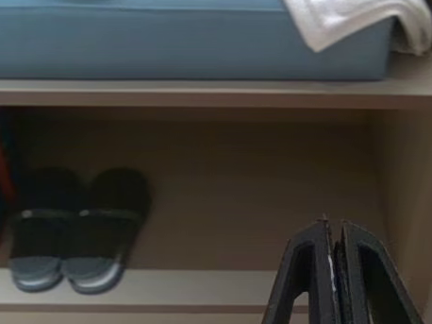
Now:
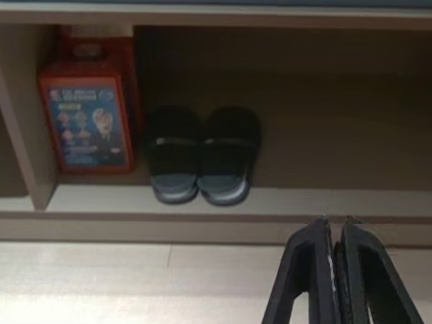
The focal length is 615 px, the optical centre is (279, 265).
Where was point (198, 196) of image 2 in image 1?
[62, 282]
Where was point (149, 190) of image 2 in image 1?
[7, 274]
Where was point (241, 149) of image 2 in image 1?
[121, 223]
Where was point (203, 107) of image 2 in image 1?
[91, 165]
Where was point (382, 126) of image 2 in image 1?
[291, 187]
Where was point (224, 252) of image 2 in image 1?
out of view
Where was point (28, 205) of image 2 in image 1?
out of view
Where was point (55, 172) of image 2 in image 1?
out of view
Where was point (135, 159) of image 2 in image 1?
out of view
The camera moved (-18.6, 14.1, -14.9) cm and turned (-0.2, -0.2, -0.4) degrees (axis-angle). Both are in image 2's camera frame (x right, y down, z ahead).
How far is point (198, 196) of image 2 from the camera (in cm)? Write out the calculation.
Match in image 1: (62, 282)
Lens distortion: small
Corrected for the turn = (62, 282) rotated by (0.2, 0.2, 0.4) degrees = (64, 278)
Shift in x = 64 − 198 = -134 px
Pixels from centre = 64 − 279 = -215 px
Depth = (focal length × move right − pixels from centre × move ahead) / shift = (615 × (-18.6) − (-215) × (-14.9)) / (-134) = (-11439 − 3203.5) / (-134) = -14642.5 / (-134) = 109.3 cm
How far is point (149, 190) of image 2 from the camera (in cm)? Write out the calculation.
Match in image 1: (7, 274)
Lens distortion: small
Corrected for the turn = (7, 274) rotated by (0.2, 0.2, 0.4) degrees = (10, 270)
Shift in x = 10 − 149 = -139 px
Pixels from centre = 10 − 279 = -269 px
Depth = (focal length × move right − pixels from centre × move ahead) / shift = (615 × (-18.6) − (-269) × (-14.9)) / (-139) = (-11439 − 4008.1) / (-139) = -15447.1 / (-139) = 111.1 cm
